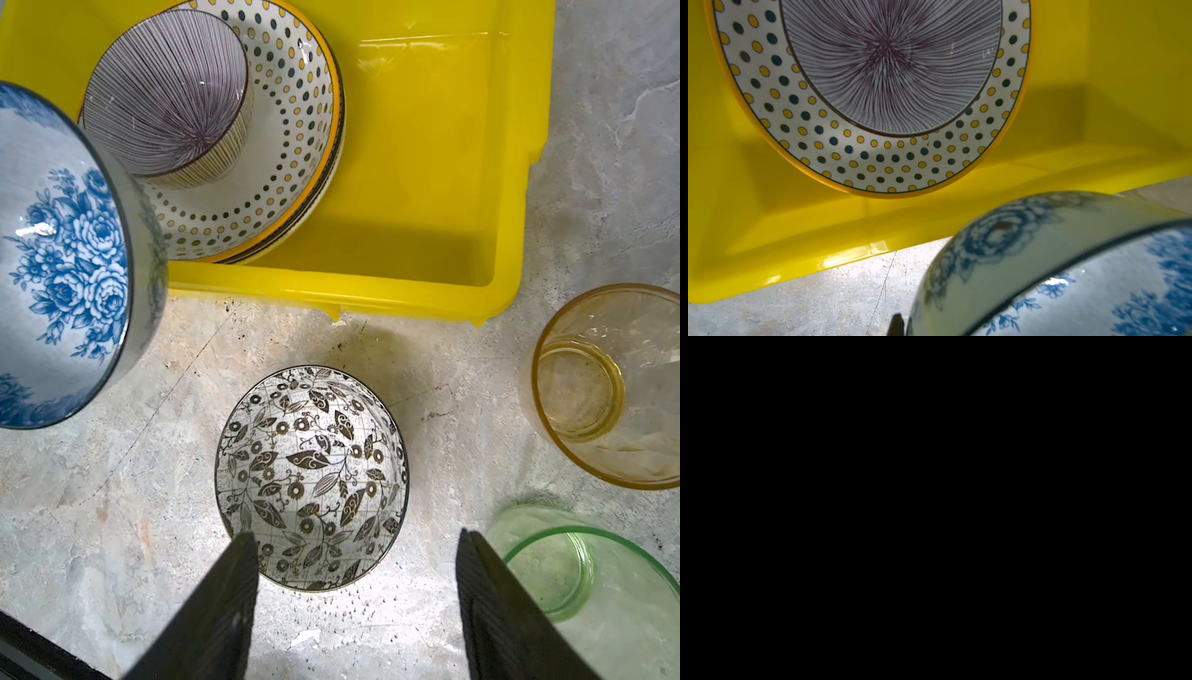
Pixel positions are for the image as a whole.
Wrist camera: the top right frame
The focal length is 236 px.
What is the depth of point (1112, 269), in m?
0.11
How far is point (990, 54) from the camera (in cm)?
14.8
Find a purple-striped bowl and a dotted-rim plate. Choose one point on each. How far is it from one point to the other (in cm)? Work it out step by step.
Purple-striped bowl: pixel (889, 48), depth: about 13.9 cm
Dotted-rim plate: pixel (867, 158), depth: about 15.8 cm
Gap in the image plane: about 6.0 cm
Depth gap = 15.8 - 13.9 = 1.9 cm
Distance = sqrt(gap in the image plane^2 + depth gap^2) = sqrt(6.0^2 + 1.9^2) = 6.3 cm
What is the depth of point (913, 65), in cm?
14.3
